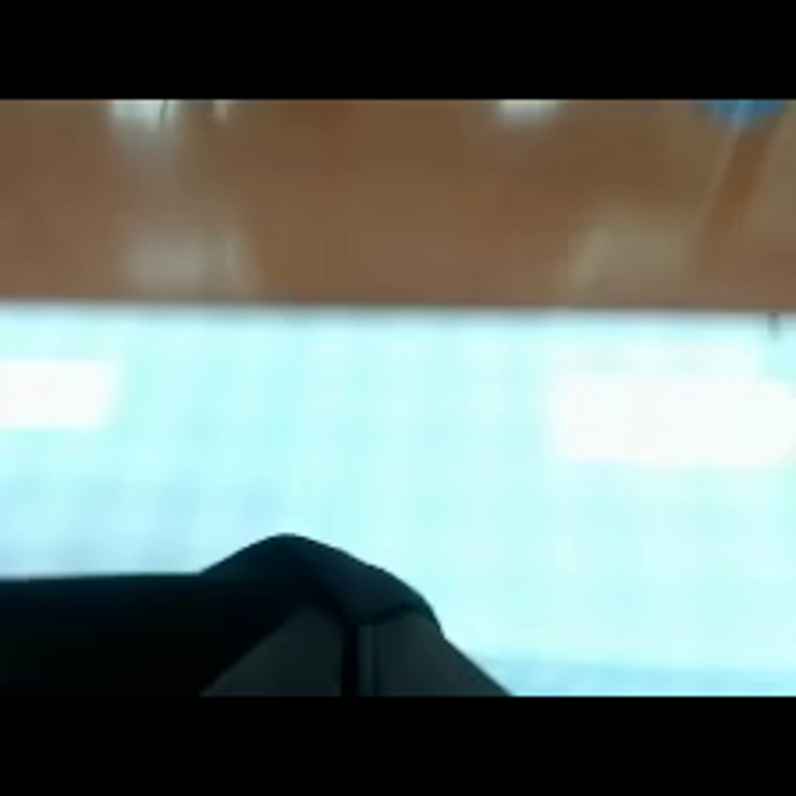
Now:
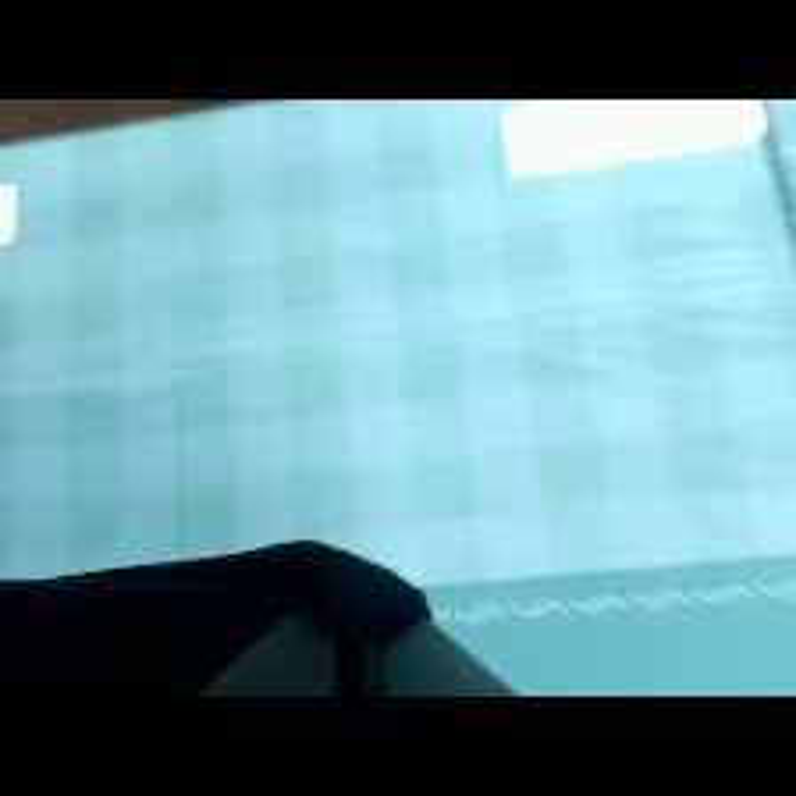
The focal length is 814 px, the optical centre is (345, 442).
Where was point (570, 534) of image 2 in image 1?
[637, 631]
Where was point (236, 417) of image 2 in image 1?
[387, 500]
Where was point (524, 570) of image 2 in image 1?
[598, 650]
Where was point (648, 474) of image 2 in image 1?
[703, 598]
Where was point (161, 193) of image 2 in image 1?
[357, 340]
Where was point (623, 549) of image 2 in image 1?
[679, 649]
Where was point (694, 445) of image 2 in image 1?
[741, 585]
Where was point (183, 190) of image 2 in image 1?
[373, 340]
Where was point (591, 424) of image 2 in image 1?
[661, 555]
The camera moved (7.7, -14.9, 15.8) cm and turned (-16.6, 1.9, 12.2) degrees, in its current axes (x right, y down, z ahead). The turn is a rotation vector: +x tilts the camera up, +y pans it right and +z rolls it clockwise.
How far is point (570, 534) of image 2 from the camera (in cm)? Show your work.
Same point in image 1: (637, 631)
Lens distortion: small
With the camera's turn undone = (637, 631) rotated by (16.6, -1.9, -12.2) degrees = (611, 332)
Disparity in y = 332 - 534 = -202 px
Pixels from centre = 332 - 442 = -110 px
Depth = (focal length * move down - pixels from centre * move ahead) / disparity = (814 * (-14.9) - (-110) * 15.8) / (-202) = (-12128.6 - (-1738)) / (-202) = -10390.6 / (-202) = 51.4 cm
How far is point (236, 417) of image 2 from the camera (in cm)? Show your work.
Same point in image 1: (387, 500)
Lens distortion: small
With the camera's turn undone = (387, 500) rotated by (16.6, -1.9, -12.2) degrees = (347, 255)
Disparity in y = 255 - 417 = -162 px
Pixels from centre = 255 - 442 = -187 px
Depth = (focal length * move down - pixels from centre * move ahead) / disparity = (814 * (-14.9) - (-187) * 15.8) / (-162) = (-12128.6 - (-2954.6)) / (-162) = -9174 / (-162) = 56.6 cm
